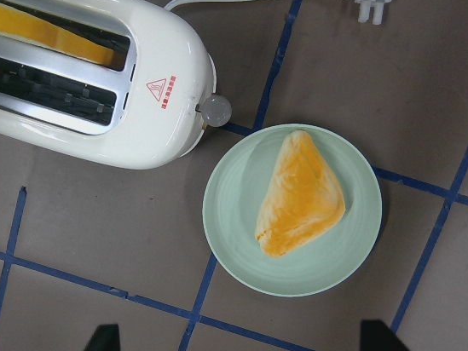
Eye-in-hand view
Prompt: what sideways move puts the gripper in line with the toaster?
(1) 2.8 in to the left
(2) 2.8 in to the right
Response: (1)

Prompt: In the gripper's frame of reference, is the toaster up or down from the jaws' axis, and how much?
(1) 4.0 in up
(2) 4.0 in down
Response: (1)

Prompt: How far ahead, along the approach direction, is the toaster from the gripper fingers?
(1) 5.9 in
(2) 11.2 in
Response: (1)

